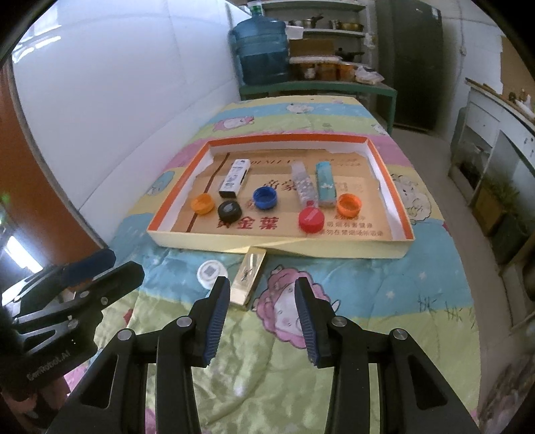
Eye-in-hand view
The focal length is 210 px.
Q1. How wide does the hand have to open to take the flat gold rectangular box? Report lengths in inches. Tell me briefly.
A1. Just about 0.8 inches.

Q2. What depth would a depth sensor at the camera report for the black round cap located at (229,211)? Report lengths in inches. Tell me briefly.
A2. 9.8 inches or so.

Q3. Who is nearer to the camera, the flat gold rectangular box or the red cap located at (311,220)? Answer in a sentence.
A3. The flat gold rectangular box sits closer.

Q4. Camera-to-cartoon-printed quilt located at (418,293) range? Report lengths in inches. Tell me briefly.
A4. Maybe 6.2 inches.

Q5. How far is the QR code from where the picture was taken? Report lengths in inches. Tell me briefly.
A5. 7.8 inches, roughly.

